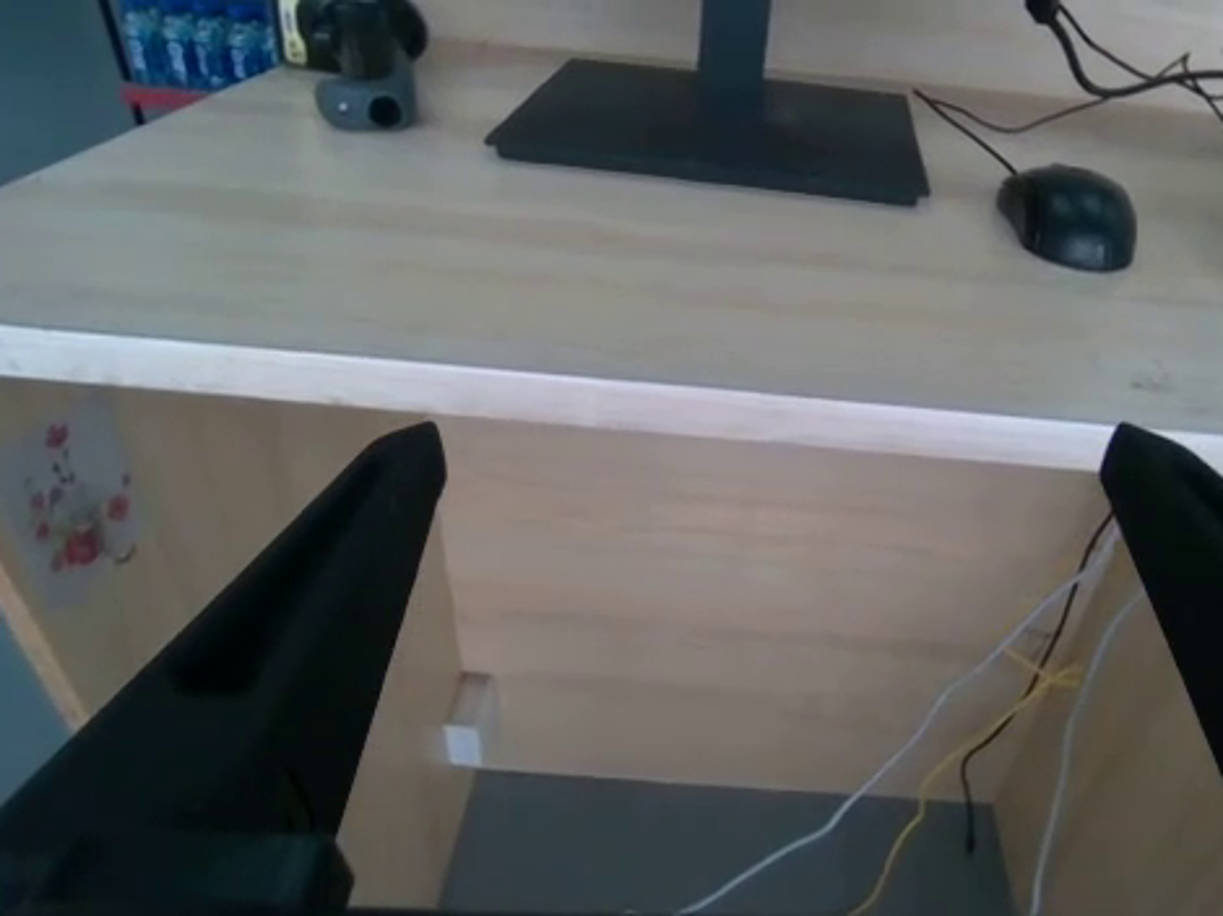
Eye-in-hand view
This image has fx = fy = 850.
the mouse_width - 63 mm
